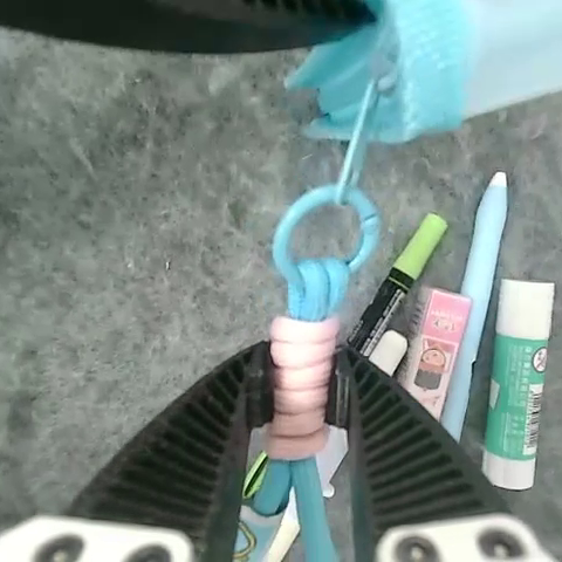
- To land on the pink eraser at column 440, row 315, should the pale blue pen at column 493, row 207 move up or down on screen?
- down
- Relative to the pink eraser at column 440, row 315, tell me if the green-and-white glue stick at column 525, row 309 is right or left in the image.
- right
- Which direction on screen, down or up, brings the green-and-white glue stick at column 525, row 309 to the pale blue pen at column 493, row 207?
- up
